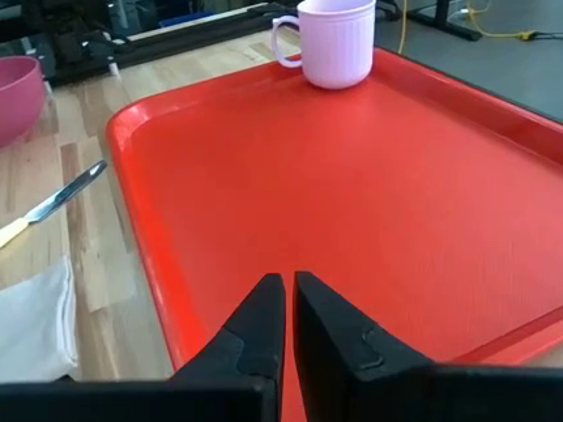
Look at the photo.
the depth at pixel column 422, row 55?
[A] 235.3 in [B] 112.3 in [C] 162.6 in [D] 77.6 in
[B] 112.3 in
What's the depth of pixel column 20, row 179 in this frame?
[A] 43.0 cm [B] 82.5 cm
[A] 43.0 cm
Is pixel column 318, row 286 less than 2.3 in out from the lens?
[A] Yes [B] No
[B] No
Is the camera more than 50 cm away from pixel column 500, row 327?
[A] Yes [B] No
[B] No
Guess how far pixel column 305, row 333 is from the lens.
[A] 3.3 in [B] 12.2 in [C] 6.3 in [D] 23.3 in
[A] 3.3 in
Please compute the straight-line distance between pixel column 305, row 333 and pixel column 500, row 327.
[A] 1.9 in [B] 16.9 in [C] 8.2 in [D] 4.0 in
[C] 8.2 in
